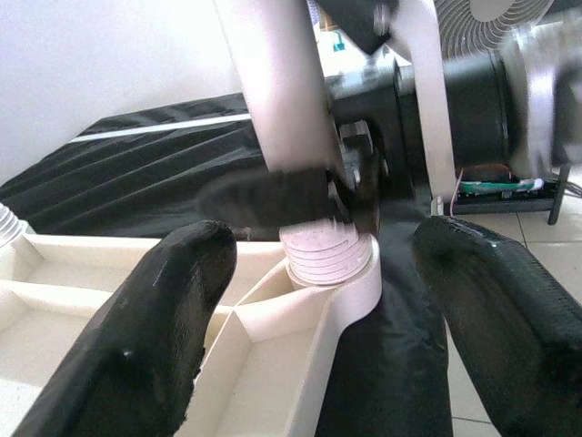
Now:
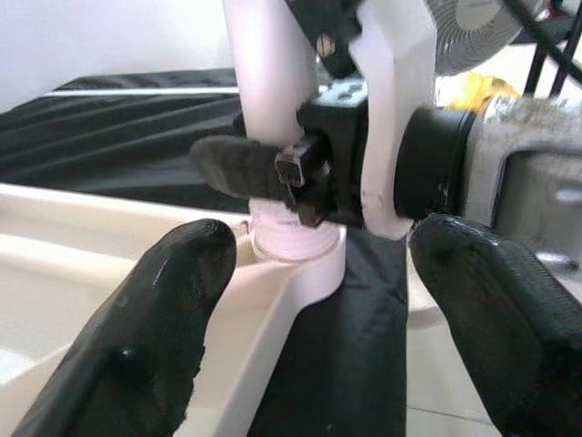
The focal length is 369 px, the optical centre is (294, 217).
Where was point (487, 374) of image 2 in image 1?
on the gripper
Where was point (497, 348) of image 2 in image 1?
on the gripper
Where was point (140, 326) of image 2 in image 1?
on the gripper
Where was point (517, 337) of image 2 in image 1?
on the gripper
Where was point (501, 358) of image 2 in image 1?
on the gripper
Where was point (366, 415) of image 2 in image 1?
out of view
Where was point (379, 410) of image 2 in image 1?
out of view
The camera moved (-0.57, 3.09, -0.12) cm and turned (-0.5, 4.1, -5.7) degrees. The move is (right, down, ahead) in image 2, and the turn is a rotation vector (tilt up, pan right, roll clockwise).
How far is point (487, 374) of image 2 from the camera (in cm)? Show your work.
Same point in image 1: it moves with the camera, so can't triangulate
Depth by eye ≈ 6.9 cm
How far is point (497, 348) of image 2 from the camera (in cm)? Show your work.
Same point in image 1: it moves with the camera, so can't triangulate
Depth by eye ≈ 6.7 cm
